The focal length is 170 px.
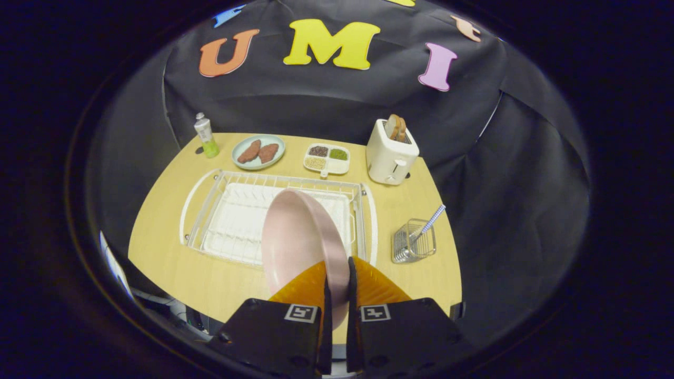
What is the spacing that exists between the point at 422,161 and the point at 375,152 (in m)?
0.409

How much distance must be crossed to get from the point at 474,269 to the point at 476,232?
0.250 m

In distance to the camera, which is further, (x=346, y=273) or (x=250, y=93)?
(x=250, y=93)

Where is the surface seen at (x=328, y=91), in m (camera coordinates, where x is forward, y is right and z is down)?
(0.576, -0.053, -0.489)

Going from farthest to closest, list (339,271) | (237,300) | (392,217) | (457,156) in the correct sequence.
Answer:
(457,156) → (392,217) → (237,300) → (339,271)

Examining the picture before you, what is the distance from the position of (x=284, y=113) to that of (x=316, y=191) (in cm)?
46.9

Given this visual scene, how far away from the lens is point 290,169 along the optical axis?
56.1cm

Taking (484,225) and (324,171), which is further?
(484,225)

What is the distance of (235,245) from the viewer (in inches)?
13.12

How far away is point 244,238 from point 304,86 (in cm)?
66.9

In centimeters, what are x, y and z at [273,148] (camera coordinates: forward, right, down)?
(59.5, -26.5, -20.2)

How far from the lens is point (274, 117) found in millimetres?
657

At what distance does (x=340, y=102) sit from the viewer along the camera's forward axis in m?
0.624

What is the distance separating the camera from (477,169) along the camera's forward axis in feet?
2.421

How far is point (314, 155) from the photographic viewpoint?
2.022ft

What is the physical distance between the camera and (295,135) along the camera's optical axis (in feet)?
2.482

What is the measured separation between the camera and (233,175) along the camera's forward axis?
41.8cm

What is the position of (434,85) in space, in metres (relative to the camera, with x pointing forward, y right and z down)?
(0.516, 0.417, -0.564)

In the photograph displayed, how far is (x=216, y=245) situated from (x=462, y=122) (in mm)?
1189

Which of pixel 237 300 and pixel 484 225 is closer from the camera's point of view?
pixel 237 300

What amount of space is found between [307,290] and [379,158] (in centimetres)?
47.7

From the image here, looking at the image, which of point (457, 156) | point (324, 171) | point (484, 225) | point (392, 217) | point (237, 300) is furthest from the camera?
point (457, 156)

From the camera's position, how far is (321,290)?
9.2 cm
